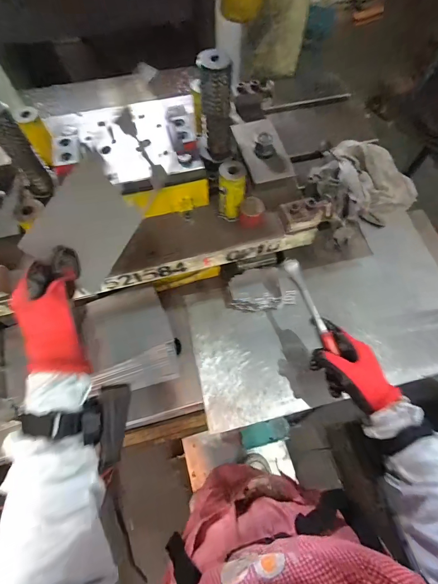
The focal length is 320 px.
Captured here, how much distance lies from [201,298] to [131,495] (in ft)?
3.321

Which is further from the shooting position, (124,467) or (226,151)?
(124,467)

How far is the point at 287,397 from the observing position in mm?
566

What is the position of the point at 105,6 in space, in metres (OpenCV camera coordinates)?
(-0.378, -0.950, 1.033)

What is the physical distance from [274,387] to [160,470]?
3.060 feet

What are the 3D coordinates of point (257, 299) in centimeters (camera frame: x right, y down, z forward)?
(7.1, 1.4, 57.7)

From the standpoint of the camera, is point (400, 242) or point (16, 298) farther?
point (400, 242)

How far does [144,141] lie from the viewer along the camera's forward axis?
511 mm

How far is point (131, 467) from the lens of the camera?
1.260 m

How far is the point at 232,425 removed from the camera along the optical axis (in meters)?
0.547

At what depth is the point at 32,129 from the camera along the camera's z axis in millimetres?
530

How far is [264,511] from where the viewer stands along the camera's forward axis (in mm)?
451

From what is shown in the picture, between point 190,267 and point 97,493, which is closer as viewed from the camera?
point 97,493

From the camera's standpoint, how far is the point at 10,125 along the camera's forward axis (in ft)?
1.405

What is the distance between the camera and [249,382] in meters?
0.583

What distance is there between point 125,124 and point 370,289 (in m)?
0.559

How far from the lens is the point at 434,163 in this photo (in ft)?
7.326

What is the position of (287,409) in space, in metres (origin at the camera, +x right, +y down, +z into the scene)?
(0.120, 0.206, 0.559)

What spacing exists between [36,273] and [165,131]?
332 mm

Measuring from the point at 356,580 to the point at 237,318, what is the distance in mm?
427

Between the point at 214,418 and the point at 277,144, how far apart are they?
0.517 metres

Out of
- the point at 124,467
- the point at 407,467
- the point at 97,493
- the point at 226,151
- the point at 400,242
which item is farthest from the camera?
the point at 124,467

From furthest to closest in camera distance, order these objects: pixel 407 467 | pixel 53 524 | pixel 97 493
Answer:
pixel 407 467 → pixel 97 493 → pixel 53 524
